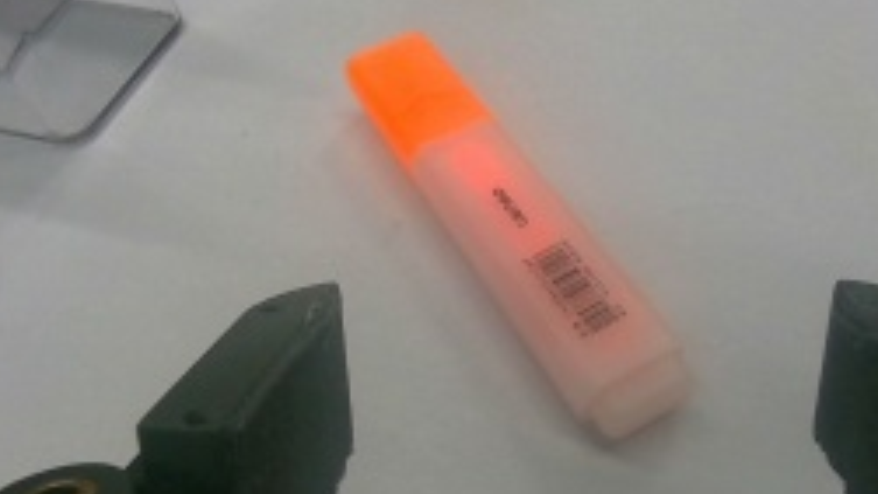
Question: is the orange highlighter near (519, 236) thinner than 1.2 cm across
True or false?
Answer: false

